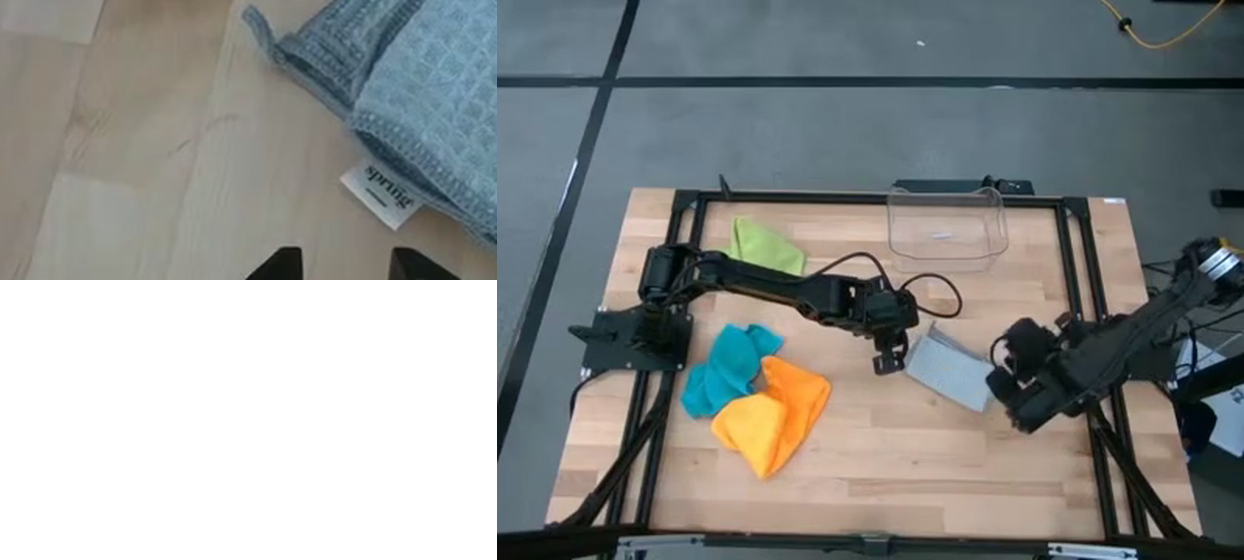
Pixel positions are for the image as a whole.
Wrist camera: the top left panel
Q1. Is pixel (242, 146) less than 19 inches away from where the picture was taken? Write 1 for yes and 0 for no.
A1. 1

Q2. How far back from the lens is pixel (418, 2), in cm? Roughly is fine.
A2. 19

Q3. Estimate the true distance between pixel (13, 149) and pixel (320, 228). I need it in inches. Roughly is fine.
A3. 4

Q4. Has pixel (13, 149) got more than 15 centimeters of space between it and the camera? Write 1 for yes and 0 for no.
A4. 1

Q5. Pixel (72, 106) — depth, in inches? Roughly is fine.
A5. 8

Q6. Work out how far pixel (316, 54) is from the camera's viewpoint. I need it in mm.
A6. 194

